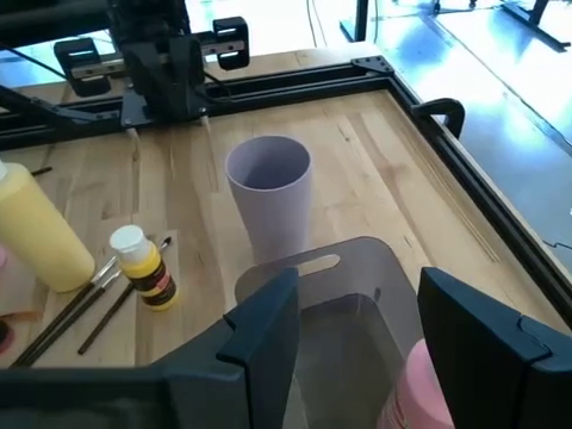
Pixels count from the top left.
how far to the tall yellow bottle located at (1,194) from the fingertips
Use centimeters. Roughly is fine. Just the number. -> 34
